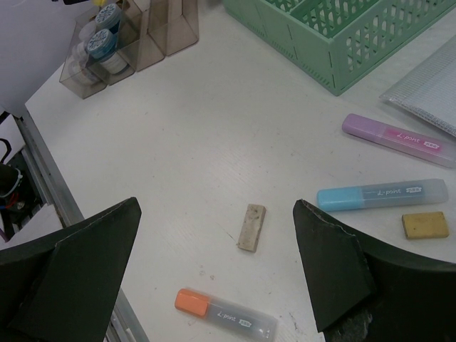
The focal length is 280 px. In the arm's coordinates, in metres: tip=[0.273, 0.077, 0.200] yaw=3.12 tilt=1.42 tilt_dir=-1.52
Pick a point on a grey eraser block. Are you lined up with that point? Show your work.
Grey eraser block: at (251, 226)
Going straight down, the gripper lands at: (290, 269)
Offset right in the picture ≈ -0.037 m
Offset up in the picture ≈ 0.049 m
Picture right, in the arm's axes = (cos(yaw), sin(yaw)) = (cos(3.12), sin(3.12)) = (-1.000, 0.022)
Picture up, in the arm's axes = (-sin(yaw), cos(yaw)) = (-0.022, -1.000)
Move = offset right × picture right + offset up × picture up = -0.037 × (-1.000, 0.022) + 0.049 × (-0.022, -1.000) = (0.036, -0.050) m
Goal = tip + move = (0.273, 0.077) + (0.036, -0.050) = (0.309, 0.027) m
Distance to move = √(0.036² + (-0.050)²) = 0.062 m
Lined up (within 0.02 m)? 0.062 ≥ 0.02, so no
